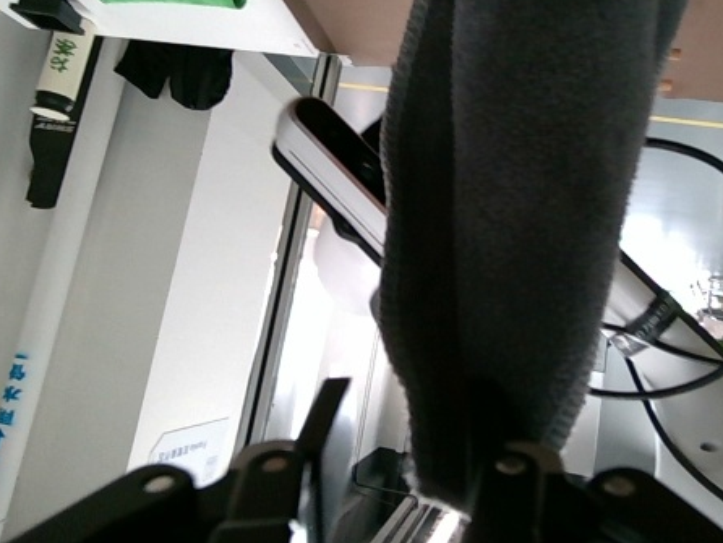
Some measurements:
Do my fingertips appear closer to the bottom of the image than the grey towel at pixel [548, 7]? Yes
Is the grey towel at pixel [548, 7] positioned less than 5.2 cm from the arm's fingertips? No
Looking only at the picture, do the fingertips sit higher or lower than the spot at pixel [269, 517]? Higher
